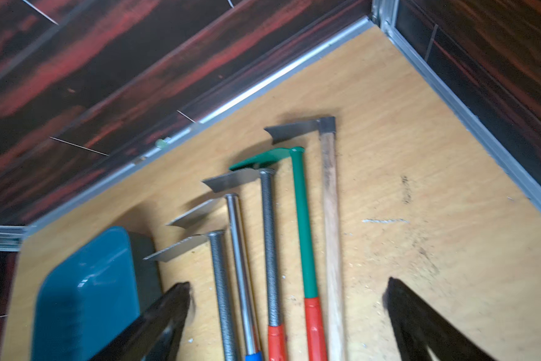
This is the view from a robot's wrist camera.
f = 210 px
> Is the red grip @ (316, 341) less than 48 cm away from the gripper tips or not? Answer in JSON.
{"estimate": true}
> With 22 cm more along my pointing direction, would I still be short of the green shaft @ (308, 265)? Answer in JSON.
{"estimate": false}
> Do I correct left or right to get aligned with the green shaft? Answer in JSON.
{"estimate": "right"}
